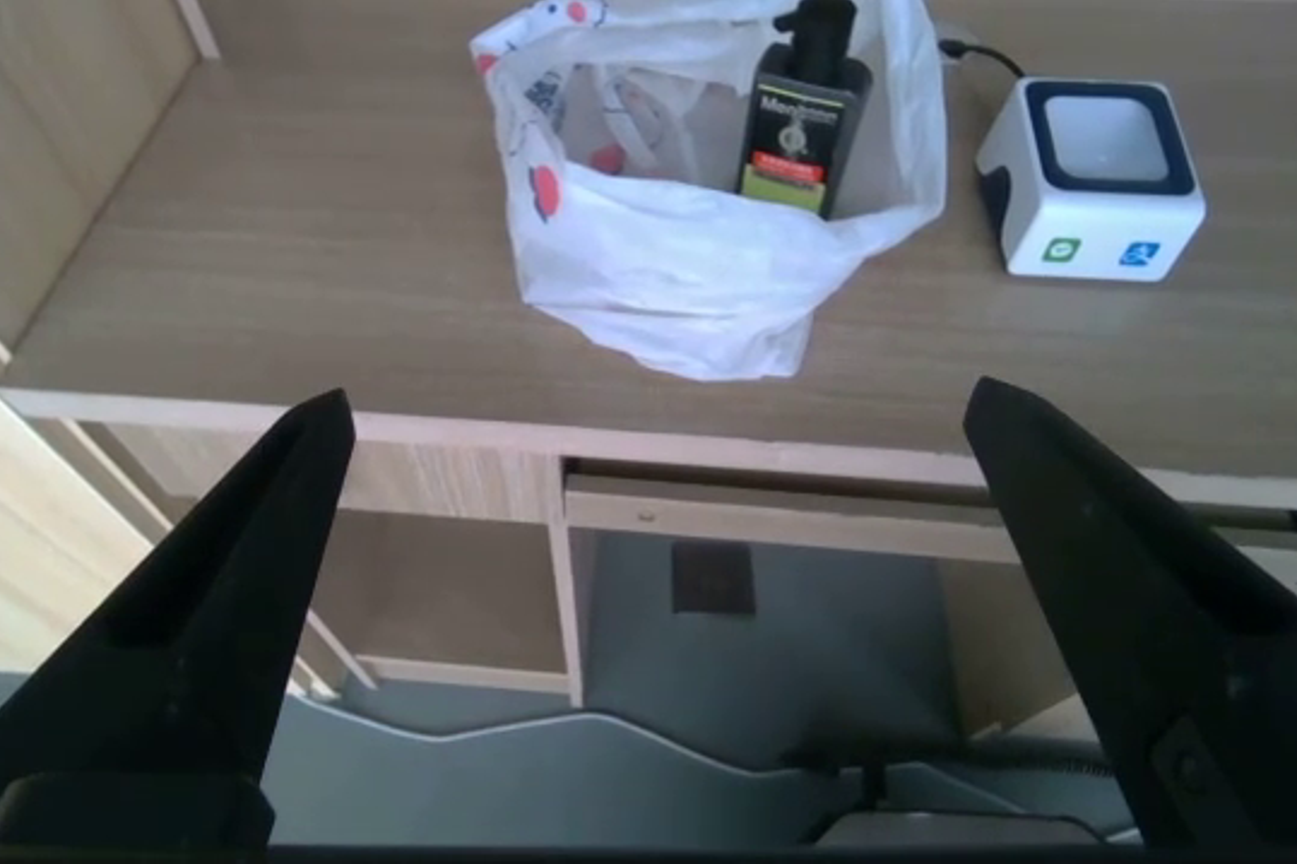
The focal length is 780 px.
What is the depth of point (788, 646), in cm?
108.0
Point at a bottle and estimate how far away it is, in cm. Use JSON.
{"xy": [809, 78], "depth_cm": 42.9}
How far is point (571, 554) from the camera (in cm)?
65.2
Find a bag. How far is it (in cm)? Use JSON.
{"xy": [687, 270], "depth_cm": 39.6}
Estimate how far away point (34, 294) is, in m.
0.470
